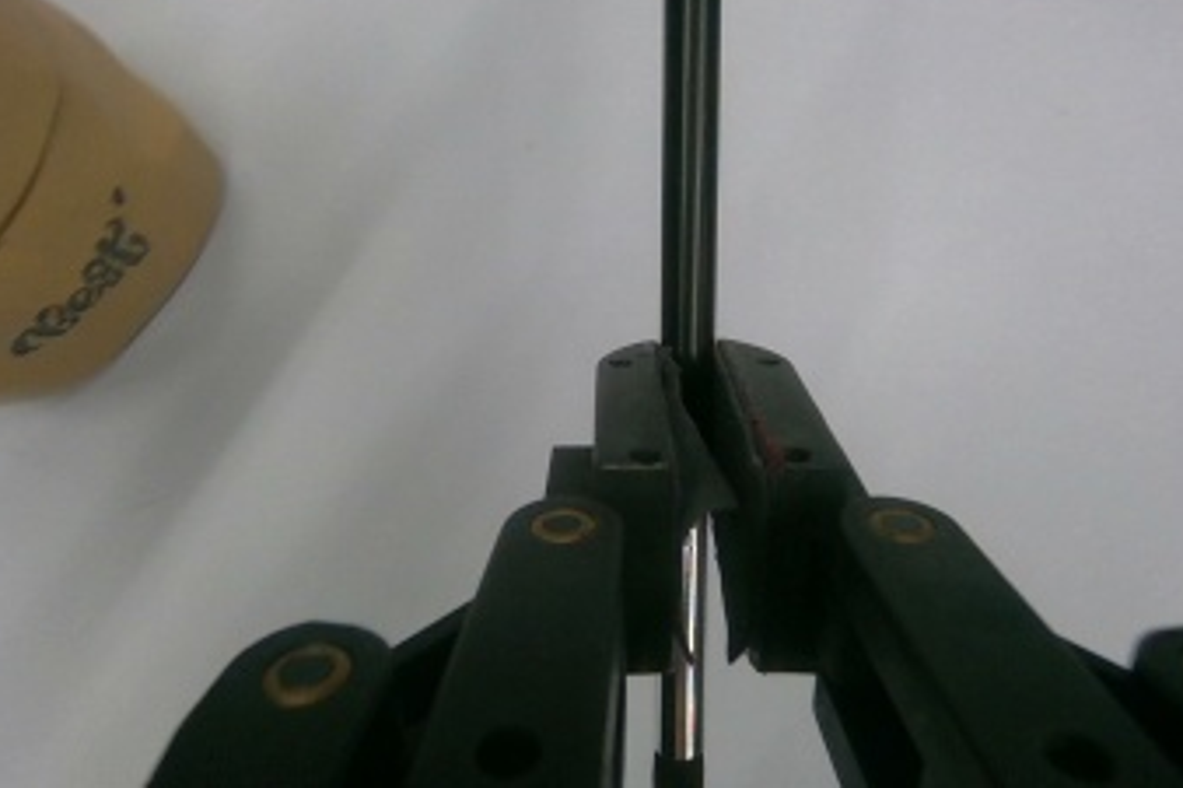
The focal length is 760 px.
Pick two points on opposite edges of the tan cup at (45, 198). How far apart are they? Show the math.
True span ≈ 7.9 cm
Endpoints: (45, 5), (45, 390)
Span in pixels = 390 − 5 = 385 px
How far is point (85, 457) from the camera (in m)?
0.177
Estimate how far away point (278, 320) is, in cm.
18.1
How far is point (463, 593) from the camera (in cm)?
18.0
